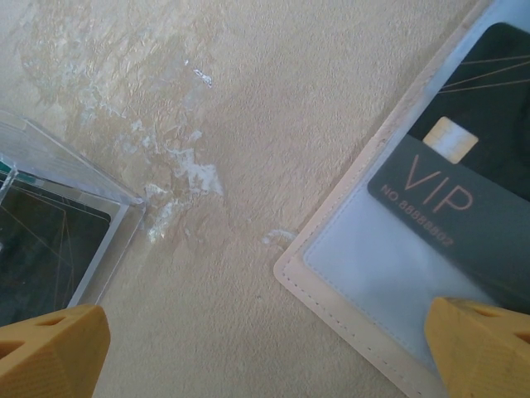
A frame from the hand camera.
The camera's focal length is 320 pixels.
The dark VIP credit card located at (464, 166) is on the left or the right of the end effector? right
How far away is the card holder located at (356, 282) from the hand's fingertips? 3.2 centimetres
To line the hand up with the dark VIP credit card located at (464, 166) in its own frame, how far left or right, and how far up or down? right: 6.0 centimetres / up: 3.8 centimetres
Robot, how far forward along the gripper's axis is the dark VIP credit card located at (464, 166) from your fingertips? 2.2 centimetres
